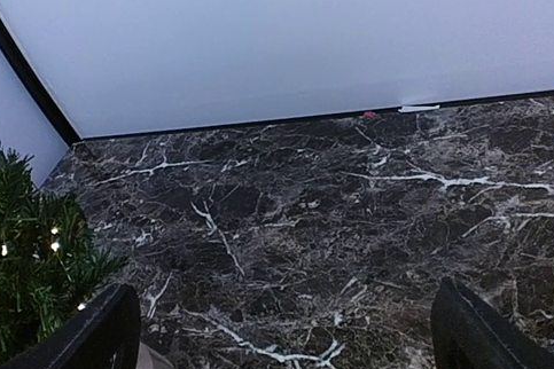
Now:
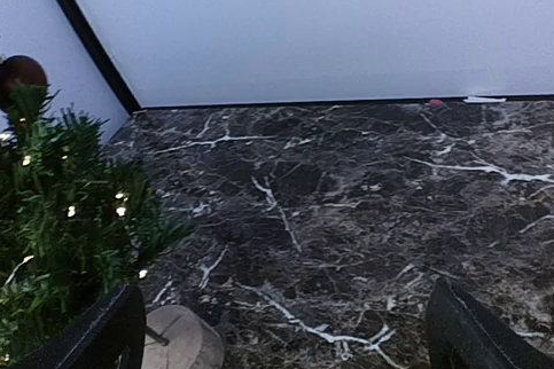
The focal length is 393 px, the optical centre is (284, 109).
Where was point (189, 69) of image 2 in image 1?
[124, 97]
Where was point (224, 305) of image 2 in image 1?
[173, 333]
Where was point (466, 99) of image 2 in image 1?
[400, 109]
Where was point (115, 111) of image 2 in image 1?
[54, 144]
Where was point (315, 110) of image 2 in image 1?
[250, 131]
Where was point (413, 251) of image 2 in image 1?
[355, 265]
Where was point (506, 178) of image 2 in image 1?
[444, 184]
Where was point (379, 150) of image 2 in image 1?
[314, 167]
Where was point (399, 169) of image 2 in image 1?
[336, 184]
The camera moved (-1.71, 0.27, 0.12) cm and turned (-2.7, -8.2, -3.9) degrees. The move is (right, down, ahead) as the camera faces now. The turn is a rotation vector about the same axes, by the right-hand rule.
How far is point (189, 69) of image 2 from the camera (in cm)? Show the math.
Match in image 1: (124, 97)
Lens distortion: too large to triangulate
Estimated depth ≈ 80.9 cm
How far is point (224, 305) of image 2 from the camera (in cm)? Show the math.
Match in image 1: (173, 333)
Lens distortion: too large to triangulate
Estimated depth ≈ 42.3 cm
